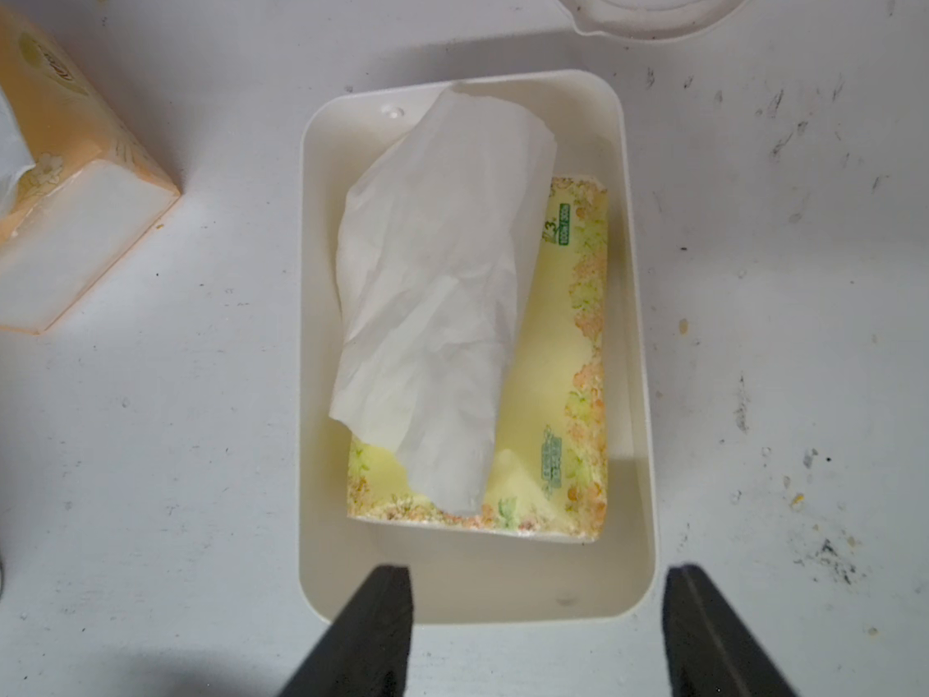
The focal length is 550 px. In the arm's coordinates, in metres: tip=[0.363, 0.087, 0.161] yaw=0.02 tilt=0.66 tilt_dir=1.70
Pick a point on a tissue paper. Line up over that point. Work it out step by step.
Tissue paper: pixel (443, 215)
Going straight down, the gripper lands at: (556, 492)
Error right in the image ≈ -0.038 m
Error up in the image ≈ 0.087 m
Image right, in the arm's axes = (cos(yaw), sin(yaw)) = (cos(0.02), sin(0.02)) = (1.000, 0.020)
Image up, in the arm's axes = (-sin(yaw), cos(yaw)) = (-0.020, 1.000)
Move = error right × image right + error up × image up = -0.038 × (1.000, 0.020) + 0.087 × (-0.020, 1.000) = (-0.040, 0.086) m
New position = tip + move = (0.363, 0.087) + (-0.040, 0.086) = (0.323, 0.173) m
Length of the move = √((-0.040)² + 0.086²) = 0.095 m
Lined up before the move (within 0.02 m)? 0.095 ≥ 0.02, so no
